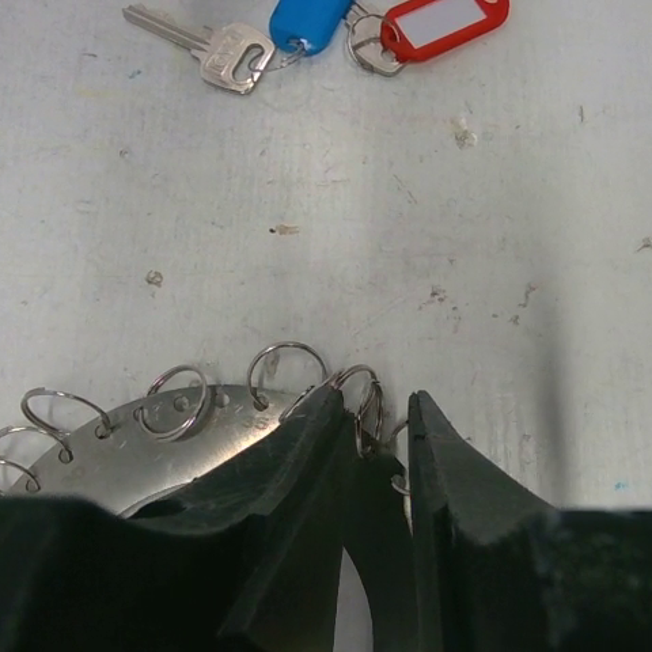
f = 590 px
Is the horizontal gap from the red tag @ (x=447, y=30) to the right edge bigger than half the image width?
no
Turn this photo upside down. Is the gripper then to the left or right of the small silver key @ (x=219, y=48)?
left
In the camera image, the small silver key @ (x=219, y=48) is present on which side of the red tag @ (x=447, y=30): left or right?
left
